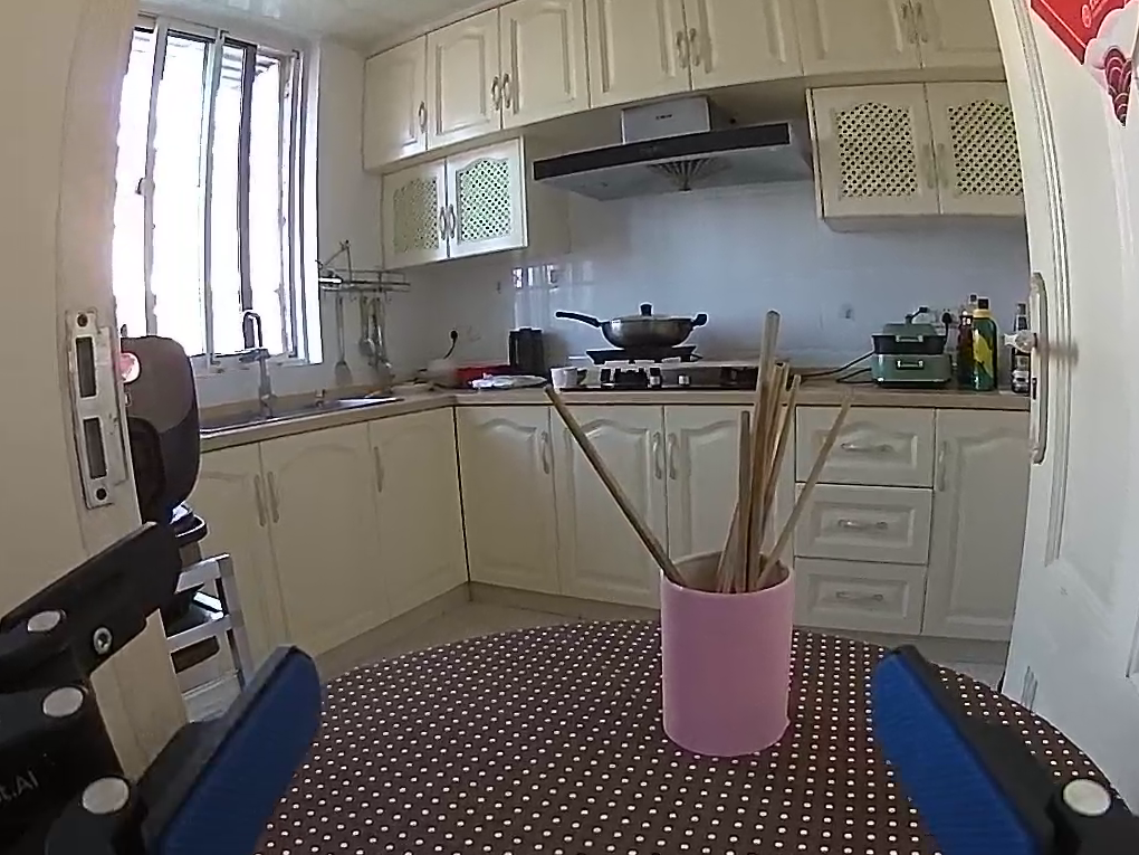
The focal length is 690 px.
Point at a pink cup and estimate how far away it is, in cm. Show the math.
Position in the image: (729, 647)
Endpoints: (662, 656), (791, 656)
Apparent size = 791 - 662 = 129 px
Actual size ≈ 7.1 cm
Distance = focal length * actual size / apparent size = 690 * 7.1 / 129 = 38.0 cm
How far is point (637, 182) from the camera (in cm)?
217.2
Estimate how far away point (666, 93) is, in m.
1.910
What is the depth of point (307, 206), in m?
2.303
